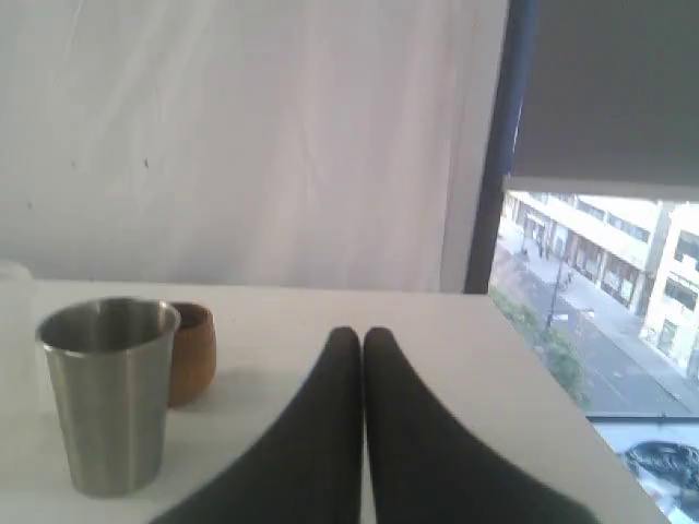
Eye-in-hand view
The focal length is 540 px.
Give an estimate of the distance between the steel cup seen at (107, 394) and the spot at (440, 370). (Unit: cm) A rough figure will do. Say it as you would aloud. Thirty-eight centimetres
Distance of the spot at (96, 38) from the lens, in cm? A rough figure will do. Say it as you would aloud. Seventy-five centimetres
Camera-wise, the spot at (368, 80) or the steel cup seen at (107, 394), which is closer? The steel cup seen at (107, 394)
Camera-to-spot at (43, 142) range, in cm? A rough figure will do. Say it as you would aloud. Seventy-seven centimetres
